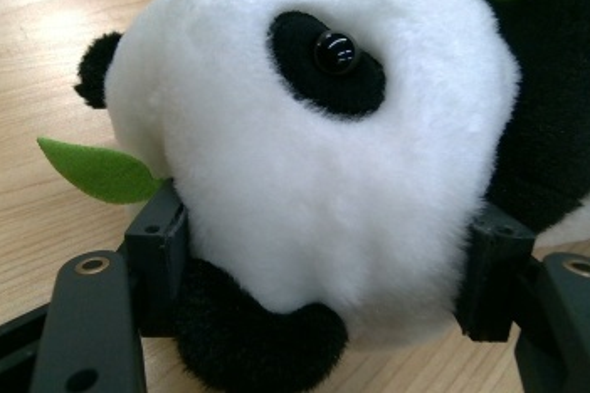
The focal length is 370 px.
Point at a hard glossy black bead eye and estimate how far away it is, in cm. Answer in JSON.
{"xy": [338, 54], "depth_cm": 9.0}
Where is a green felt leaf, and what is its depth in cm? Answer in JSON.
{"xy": [105, 172], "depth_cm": 11.6}
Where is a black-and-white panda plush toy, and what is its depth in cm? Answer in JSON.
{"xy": [320, 110], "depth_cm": 9.1}
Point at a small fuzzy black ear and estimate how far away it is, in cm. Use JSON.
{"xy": [252, 350], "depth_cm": 8.5}
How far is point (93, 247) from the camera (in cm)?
13.4
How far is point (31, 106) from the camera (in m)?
0.167
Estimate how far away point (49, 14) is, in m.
0.211
